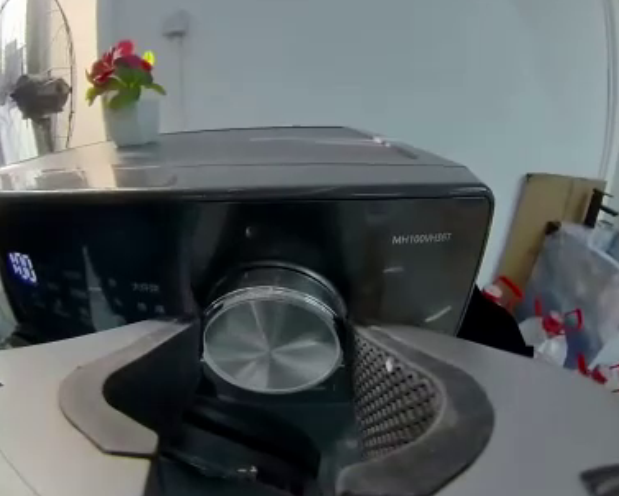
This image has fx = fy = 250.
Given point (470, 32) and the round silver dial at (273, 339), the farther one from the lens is point (470, 32).
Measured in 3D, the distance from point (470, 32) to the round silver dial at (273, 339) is 1072 mm.
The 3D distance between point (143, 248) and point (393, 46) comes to 907 mm.
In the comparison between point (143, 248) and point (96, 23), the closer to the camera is point (143, 248).
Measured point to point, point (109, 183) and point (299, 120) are 778 mm apart.
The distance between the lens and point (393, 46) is 635 mm.
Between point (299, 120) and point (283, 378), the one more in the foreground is point (283, 378).
